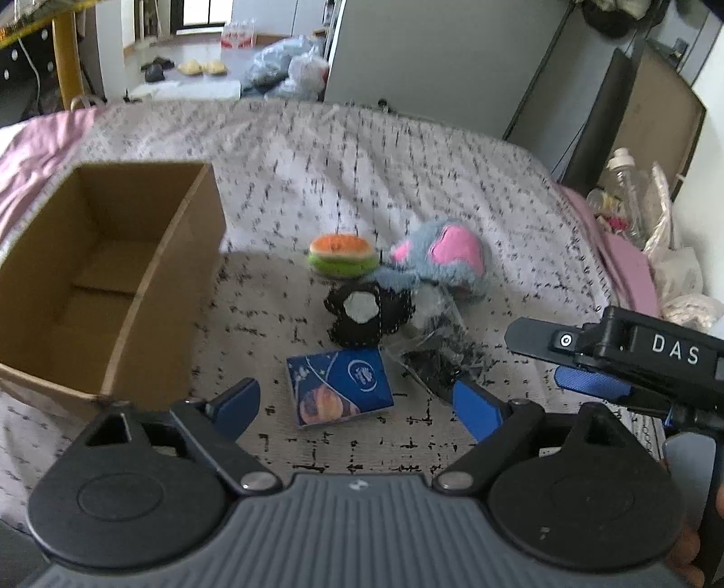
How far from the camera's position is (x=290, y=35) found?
6.111 ft

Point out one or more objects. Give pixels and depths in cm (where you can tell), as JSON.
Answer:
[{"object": "pink sheet", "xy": [32, 149]}, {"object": "burger plush", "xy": [342, 253], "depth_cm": 28.9}, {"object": "open cardboard box", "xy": [180, 281], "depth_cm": 20.1}, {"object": "blue packet", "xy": [340, 386], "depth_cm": 22.9}]

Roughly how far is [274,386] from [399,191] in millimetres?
292

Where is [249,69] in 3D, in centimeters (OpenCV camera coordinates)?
(-52.6, -113.2, 129.1)

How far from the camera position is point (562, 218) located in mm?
443

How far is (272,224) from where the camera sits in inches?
13.44

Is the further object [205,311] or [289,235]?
[289,235]

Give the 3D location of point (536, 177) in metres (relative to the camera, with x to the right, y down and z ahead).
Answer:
(0.323, -0.227, 0.517)

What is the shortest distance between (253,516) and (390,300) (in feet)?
0.71

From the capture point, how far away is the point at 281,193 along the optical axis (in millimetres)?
373

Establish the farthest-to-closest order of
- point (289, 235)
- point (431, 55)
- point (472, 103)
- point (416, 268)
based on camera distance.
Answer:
1. point (472, 103)
2. point (431, 55)
3. point (289, 235)
4. point (416, 268)

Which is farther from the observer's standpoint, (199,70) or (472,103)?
(199,70)

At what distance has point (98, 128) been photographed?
0.39 meters

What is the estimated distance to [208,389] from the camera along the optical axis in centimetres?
22.8

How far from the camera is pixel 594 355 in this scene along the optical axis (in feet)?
0.33

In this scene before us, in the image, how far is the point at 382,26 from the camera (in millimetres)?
1019

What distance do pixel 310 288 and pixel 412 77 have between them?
1.38 m

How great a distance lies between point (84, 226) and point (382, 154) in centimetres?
40.4
